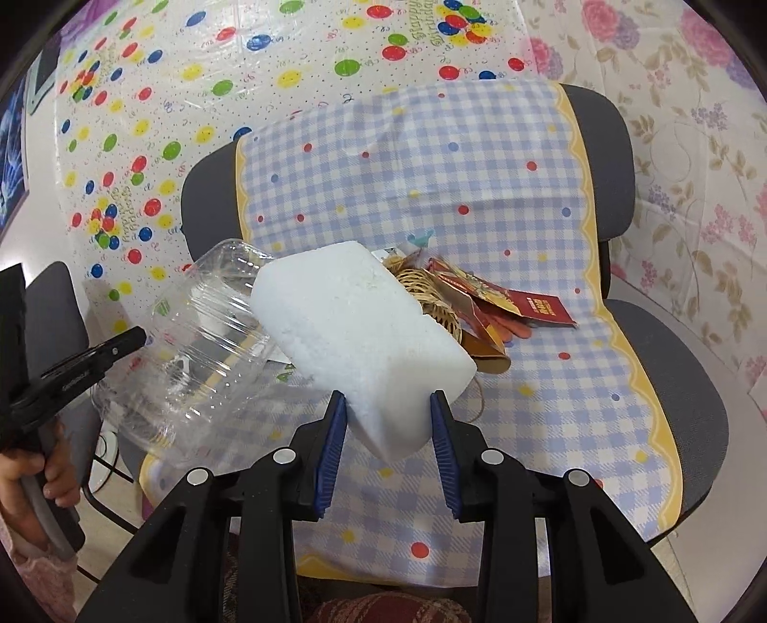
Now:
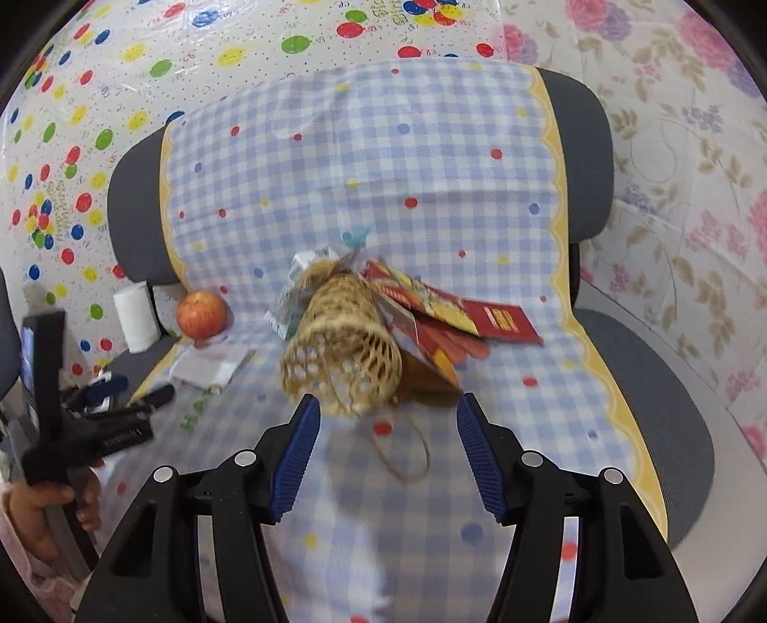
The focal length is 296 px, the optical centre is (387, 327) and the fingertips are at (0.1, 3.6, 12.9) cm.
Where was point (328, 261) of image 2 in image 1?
[398, 258]
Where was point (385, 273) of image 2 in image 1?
[445, 268]
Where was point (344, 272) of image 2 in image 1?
[410, 268]
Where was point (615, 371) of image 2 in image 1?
[638, 350]
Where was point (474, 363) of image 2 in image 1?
[519, 341]
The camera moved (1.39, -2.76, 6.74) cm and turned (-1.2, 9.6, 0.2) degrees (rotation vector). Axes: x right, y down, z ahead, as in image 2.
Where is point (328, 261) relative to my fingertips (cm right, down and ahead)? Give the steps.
Match in image 1: (398, 258)
Lens distortion: too large to triangulate
Depth ≈ 28.7 cm
Right of the camera ≈ -5.9 cm
Down from the camera ≈ -6.6 cm
From the fingertips = (right, down, depth) - fingertips = (-5.9, -6.6, 28.7) - (0.1, 3.6, 12.9) = (-6.0, -10.2, 15.8) cm
Would closing now pinch that exact spot? no
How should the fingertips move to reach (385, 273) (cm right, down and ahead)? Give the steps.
Match in image 1: (445, 268)
Lens distortion: too large to triangulate
Depth ≈ 30.8 cm
Right of the camera = (x - centre x) * depth / focal length = (385 - 387) * 30.8 / 296 = -0.2 cm
Down from the camera = (y - centre y) * depth / focal length = (273 - 327) * 30.8 / 296 = -5.6 cm
From the fingertips = (right, down, depth) - fingertips = (-0.2, -5.6, 30.8) - (0.1, 3.6, 12.9) = (-0.3, -9.2, 17.9) cm
Would closing now pinch that exact spot? no
